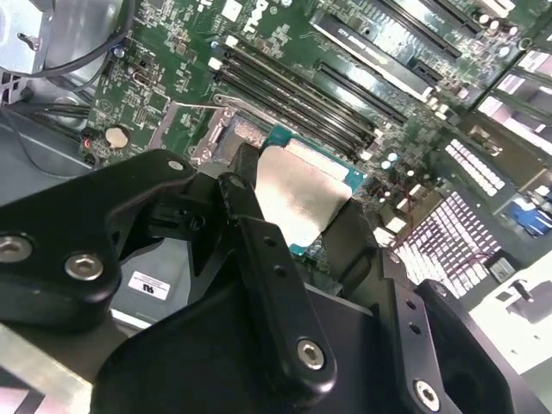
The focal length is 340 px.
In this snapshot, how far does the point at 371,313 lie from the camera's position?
9.4 centimetres

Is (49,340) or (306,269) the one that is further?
(306,269)

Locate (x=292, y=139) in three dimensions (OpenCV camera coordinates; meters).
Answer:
(0.007, -0.026, 0.134)

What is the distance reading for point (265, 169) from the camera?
138 mm

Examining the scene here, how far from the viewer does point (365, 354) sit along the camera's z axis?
0.255ft

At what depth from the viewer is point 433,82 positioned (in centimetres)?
27.3

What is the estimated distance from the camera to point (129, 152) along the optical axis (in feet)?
1.072

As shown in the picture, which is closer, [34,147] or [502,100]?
[502,100]

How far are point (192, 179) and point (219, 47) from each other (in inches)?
7.35

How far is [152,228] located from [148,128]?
0.790 ft

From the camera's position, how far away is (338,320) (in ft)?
0.275

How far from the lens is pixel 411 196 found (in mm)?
324

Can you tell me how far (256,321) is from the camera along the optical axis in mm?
69

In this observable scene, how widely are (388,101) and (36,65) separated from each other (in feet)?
0.854

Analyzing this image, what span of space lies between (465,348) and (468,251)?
177mm

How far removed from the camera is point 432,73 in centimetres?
27.1

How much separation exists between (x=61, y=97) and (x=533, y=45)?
40.7 centimetres

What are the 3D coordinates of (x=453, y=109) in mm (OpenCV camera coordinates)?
(154, -83, 293)

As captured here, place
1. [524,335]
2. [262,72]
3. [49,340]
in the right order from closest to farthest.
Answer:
[49,340] → [262,72] → [524,335]

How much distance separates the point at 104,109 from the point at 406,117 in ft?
0.875

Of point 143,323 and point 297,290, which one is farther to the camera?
point 143,323

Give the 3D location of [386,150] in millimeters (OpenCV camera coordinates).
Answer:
(104, -51, 316)

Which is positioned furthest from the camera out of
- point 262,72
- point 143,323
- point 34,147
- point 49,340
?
point 34,147
